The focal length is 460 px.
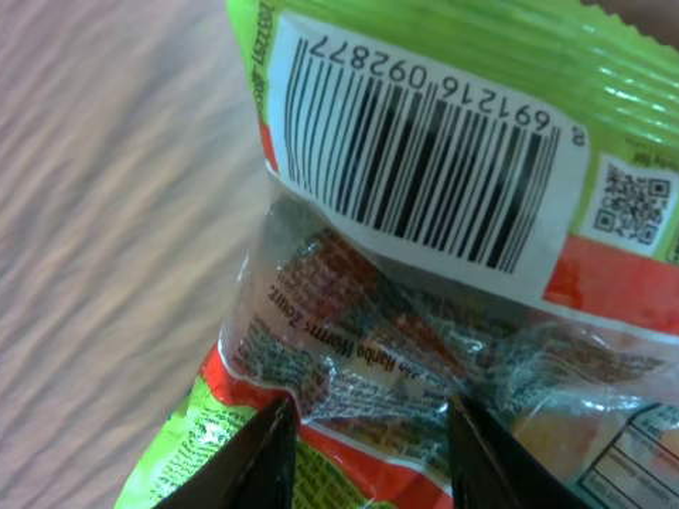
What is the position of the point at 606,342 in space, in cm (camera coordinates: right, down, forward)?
(5.0, 1.7, 8.2)

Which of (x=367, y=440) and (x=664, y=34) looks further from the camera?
(x=367, y=440)

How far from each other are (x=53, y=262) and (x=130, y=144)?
0.141ft

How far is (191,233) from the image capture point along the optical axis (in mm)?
112

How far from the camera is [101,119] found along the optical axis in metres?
0.106

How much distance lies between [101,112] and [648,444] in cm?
13.4

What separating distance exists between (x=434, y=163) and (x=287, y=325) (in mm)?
44

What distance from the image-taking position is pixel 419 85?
0.078 metres

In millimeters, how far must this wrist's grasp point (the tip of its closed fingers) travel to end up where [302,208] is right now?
47

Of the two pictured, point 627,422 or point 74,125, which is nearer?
point 627,422

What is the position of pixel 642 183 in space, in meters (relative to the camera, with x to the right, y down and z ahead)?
(0.052, -0.012, 0.075)

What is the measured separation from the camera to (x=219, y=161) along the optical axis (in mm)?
103

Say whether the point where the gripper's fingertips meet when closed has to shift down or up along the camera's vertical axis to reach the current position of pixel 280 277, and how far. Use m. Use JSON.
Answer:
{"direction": "up", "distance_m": 0.030}

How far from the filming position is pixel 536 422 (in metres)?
0.092

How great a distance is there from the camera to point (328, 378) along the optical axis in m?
0.095

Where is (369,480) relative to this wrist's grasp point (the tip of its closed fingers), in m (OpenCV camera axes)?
(0.000, 0.014, 0.003)

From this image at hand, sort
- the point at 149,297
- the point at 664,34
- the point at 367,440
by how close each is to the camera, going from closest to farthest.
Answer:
1. the point at 664,34
2. the point at 367,440
3. the point at 149,297

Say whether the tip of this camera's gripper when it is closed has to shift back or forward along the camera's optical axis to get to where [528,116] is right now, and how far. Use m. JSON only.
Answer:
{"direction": "back", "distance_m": 0.018}

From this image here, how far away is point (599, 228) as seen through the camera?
77 millimetres

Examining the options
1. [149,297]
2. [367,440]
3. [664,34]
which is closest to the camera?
[664,34]

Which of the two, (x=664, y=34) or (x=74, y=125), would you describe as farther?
(x=74, y=125)

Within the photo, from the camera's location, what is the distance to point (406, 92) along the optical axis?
78mm

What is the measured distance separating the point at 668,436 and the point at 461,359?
0.043 metres

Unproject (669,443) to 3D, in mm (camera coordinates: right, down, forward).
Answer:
(65, 37, 85)

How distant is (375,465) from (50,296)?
98 mm

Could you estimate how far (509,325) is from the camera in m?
0.085

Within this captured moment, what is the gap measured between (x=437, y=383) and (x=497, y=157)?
0.046 m
